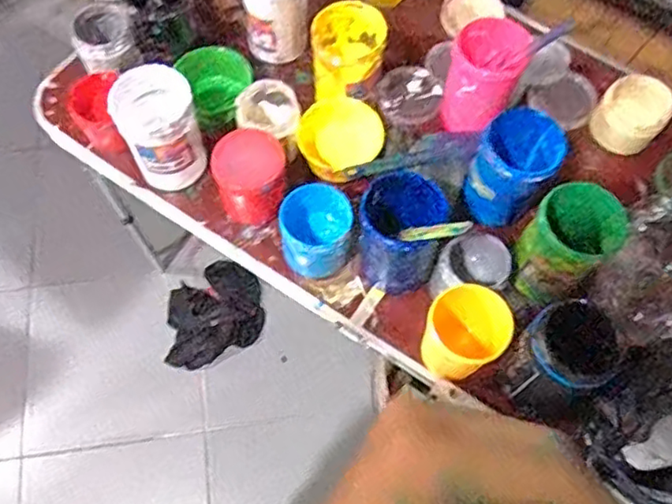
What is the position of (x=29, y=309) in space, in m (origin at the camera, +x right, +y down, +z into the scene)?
(-0.730, 0.136, 1.502)

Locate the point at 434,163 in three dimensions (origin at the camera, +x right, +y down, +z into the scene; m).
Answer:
(0.132, -0.119, 0.844)

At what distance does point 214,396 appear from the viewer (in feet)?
4.64

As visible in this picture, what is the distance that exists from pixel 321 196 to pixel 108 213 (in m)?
0.92

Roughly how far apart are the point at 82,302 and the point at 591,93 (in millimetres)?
1186

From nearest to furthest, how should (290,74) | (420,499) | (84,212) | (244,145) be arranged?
1. (420,499)
2. (244,145)
3. (290,74)
4. (84,212)

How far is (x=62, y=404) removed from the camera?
141.5cm

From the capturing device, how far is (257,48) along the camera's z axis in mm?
922

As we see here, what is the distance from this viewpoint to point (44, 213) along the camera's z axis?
1611 millimetres

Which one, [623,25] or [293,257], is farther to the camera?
[623,25]

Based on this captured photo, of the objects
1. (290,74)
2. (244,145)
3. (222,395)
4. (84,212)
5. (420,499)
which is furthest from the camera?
(84,212)

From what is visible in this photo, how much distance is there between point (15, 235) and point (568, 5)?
154.1 centimetres

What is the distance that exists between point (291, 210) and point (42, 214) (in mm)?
1078

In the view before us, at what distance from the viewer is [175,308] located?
4.854 feet

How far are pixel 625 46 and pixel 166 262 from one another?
1.31 metres

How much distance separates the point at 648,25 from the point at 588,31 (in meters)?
0.14

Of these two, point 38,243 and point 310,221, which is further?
point 38,243

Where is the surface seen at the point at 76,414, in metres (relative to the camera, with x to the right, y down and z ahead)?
(-0.579, 0.363, 1.403)

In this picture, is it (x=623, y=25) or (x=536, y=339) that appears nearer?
(x=536, y=339)

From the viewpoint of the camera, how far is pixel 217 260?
1498mm

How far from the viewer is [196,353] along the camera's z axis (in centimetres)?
144.8

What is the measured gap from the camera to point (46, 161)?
5.344 feet

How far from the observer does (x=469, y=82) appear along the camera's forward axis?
0.79m
